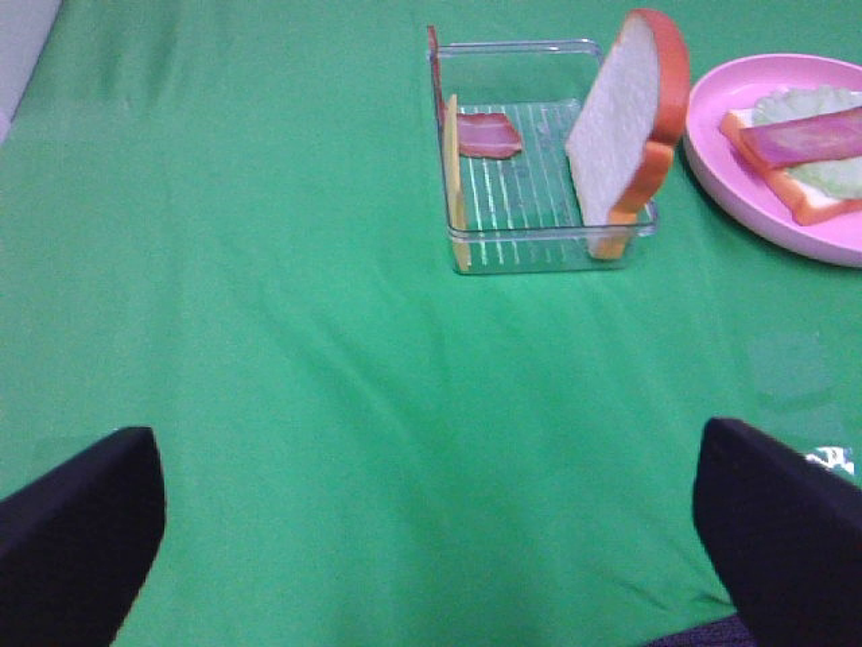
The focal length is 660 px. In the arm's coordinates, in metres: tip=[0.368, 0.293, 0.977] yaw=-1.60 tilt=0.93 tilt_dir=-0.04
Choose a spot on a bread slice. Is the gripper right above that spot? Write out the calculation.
Bread slice: at (629, 124)
Spot straight below the gripper: (407, 630)
Gap right in the picture ~ 0.127 m
Gap up in the picture ~ 0.265 m
Picture right, in the arm's axes = (cos(yaw), sin(yaw)) = (cos(-1.60), sin(-1.60)) = (-0.029, -1.000)
Picture up, in the arm's axes = (-sin(yaw), cos(yaw)) = (1.000, -0.029)
Move = gap right * picture right + gap up * picture up = 0.127 * (-0.029, -1.000) + 0.265 * (1.000, -0.029) = (0.261, -0.135) m
Goal = tip + move = (0.368, 0.293) + (0.261, -0.135) = (0.629, 0.158) m
Distance to move = sqrt(0.261**2 + (-0.135)**2) = 0.294 m
Lined up (within 0.02 m)? 0.294 >= 0.02, so no
